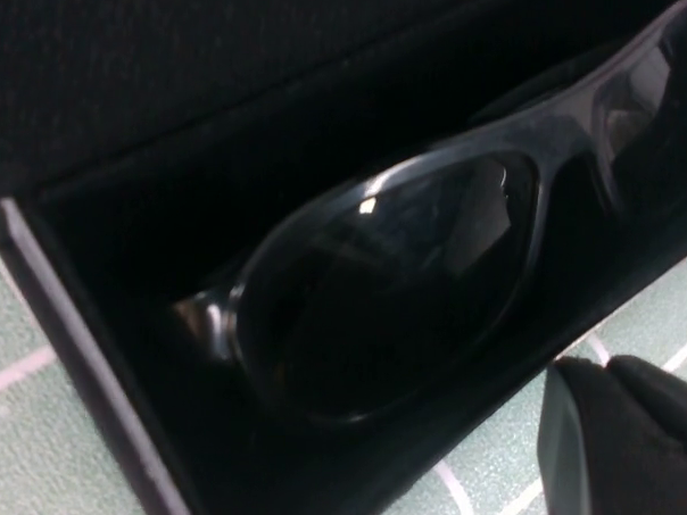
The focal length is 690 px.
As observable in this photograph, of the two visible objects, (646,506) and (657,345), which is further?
(657,345)

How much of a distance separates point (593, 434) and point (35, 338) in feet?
0.28

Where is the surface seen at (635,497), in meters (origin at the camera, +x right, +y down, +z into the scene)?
(0.028, 0.023, 0.067)

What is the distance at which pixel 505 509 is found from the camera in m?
0.14

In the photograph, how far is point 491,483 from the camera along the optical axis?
13.9 cm

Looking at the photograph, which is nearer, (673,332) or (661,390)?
(661,390)

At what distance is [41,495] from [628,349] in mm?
124

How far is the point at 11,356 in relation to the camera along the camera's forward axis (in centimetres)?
10.9

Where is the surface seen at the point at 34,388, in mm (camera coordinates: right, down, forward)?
(-49, 21, 110)

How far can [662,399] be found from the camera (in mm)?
93

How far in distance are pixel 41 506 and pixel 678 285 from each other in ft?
0.47

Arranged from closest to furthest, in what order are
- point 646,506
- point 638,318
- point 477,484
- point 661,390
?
1. point 646,506
2. point 661,390
3. point 477,484
4. point 638,318

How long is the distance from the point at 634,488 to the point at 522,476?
77 mm

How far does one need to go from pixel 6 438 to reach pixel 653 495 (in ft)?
0.30

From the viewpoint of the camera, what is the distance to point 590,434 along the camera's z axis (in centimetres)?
8.3

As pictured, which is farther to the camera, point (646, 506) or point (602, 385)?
point (602, 385)

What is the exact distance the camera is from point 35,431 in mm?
109

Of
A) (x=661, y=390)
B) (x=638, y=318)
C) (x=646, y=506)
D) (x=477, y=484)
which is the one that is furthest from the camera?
(x=638, y=318)

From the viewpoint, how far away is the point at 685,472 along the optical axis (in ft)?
0.24

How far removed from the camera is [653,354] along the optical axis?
161 mm

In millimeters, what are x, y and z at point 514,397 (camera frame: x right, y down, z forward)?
(35, 29, 143)

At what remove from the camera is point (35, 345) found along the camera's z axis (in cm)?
11.1
